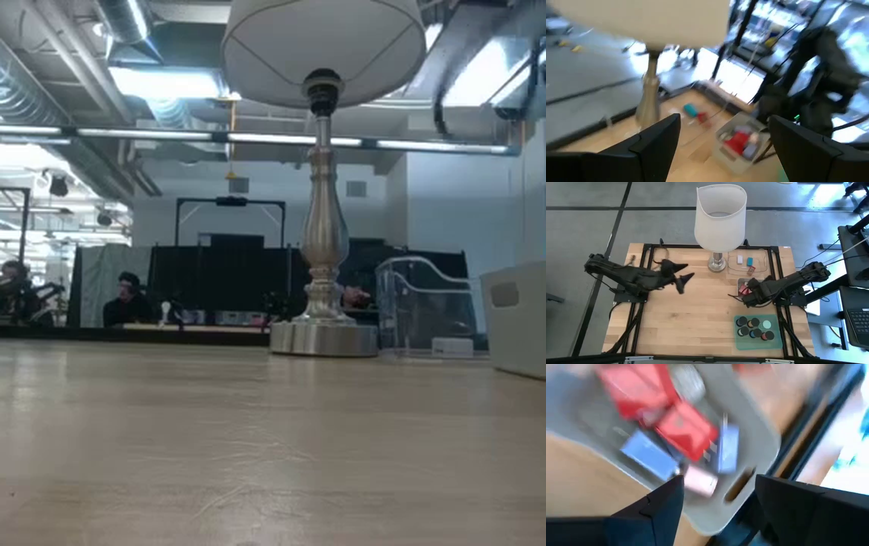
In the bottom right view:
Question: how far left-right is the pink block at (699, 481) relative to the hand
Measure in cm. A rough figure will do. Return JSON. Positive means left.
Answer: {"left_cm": 2}

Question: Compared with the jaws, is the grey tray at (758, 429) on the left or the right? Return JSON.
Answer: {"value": "right"}

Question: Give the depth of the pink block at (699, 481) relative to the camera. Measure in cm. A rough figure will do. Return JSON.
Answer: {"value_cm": 20}

